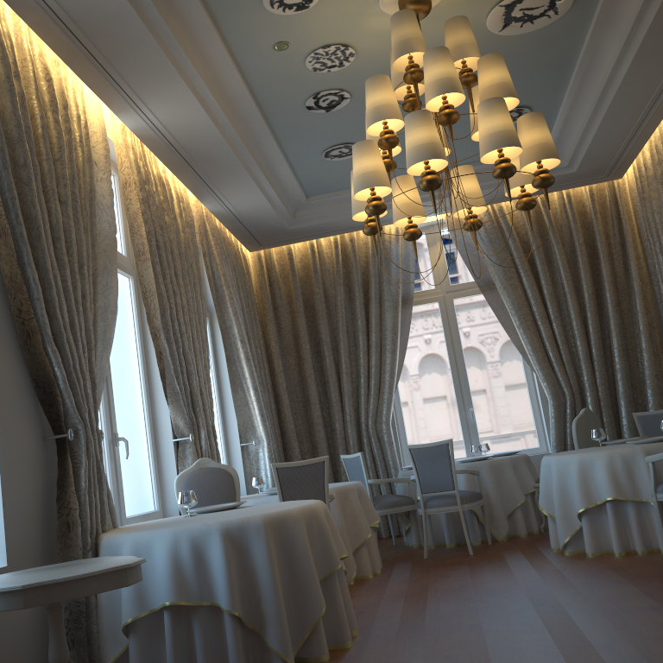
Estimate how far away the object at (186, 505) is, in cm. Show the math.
Edge pixels: (189, 490), (189, 516)
True size ≈ 17.3 cm
Size in pixels = 516 − 490 = 26 px
Focal length ≈ 770 px
Depth = focal length × true size / size in pixels = 770 × 17.3 / 26 = 512.3 cm
